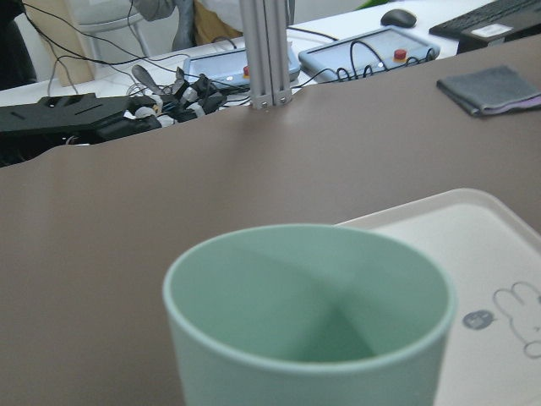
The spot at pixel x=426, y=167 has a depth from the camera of 50 cm.
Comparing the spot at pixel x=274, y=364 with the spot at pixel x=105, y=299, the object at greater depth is the spot at pixel x=105, y=299.
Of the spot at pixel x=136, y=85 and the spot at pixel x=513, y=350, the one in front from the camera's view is the spot at pixel x=513, y=350.
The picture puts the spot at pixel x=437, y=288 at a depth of 17 cm.
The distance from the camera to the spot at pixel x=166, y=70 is 112 cm.
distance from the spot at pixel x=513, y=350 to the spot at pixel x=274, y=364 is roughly 28 cm
